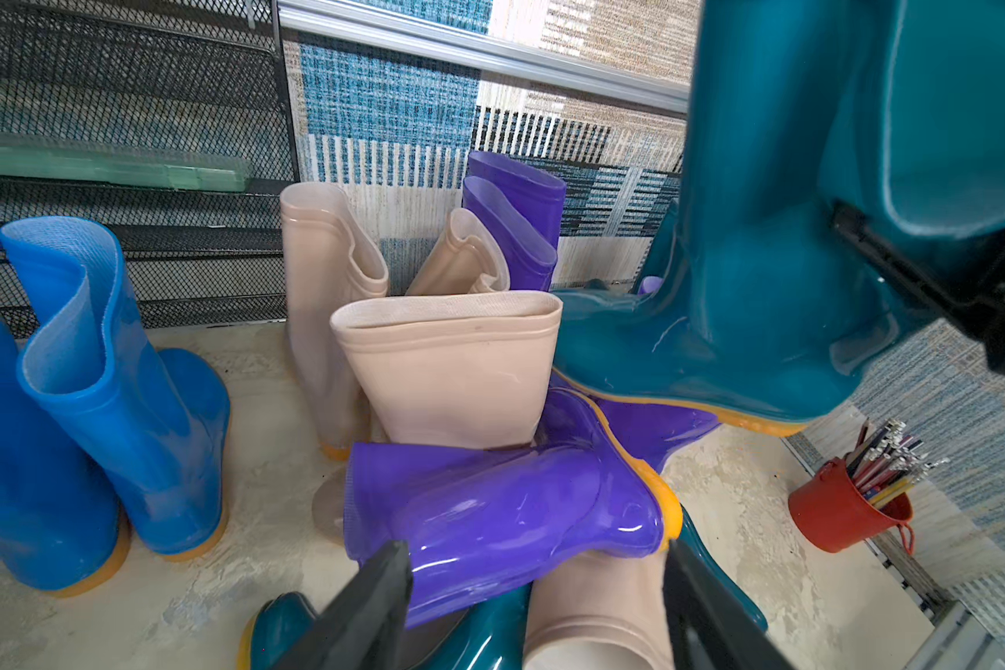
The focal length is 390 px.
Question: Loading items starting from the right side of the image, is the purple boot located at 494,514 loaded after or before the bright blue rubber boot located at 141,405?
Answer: before

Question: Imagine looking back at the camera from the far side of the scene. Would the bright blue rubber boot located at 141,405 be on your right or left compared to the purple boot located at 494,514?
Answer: right

